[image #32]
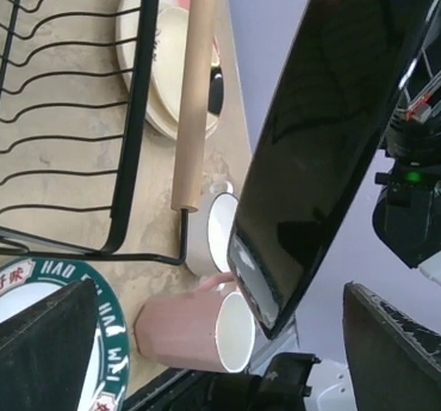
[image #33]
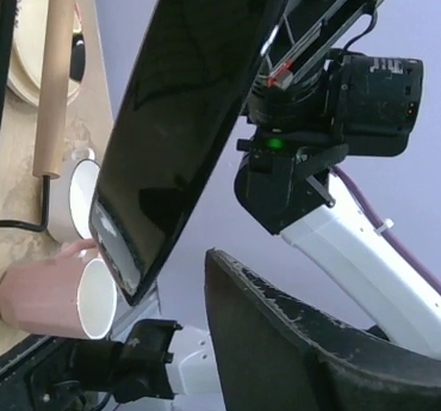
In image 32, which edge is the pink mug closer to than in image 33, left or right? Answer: right
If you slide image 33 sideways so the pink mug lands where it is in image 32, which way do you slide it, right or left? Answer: right
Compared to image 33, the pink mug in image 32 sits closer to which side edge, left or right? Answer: right
